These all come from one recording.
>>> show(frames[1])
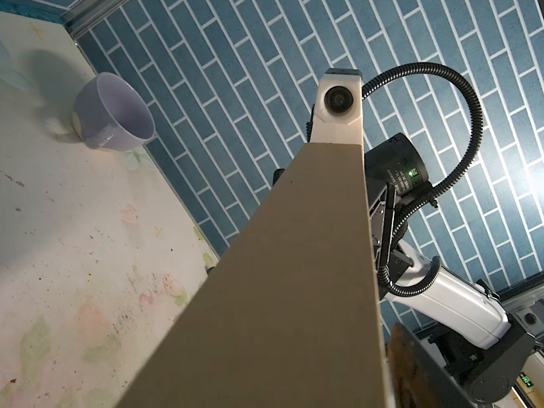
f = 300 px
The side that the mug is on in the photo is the left.
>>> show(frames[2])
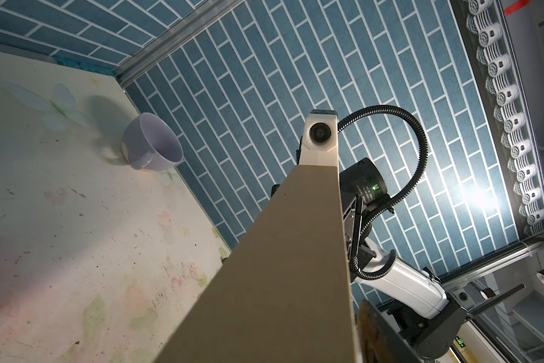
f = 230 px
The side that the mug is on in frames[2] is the left.
